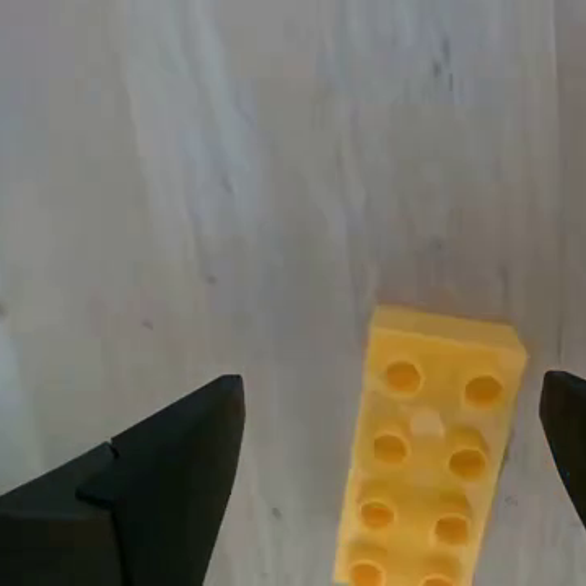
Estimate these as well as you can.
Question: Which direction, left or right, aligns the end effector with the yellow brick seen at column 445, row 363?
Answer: Right

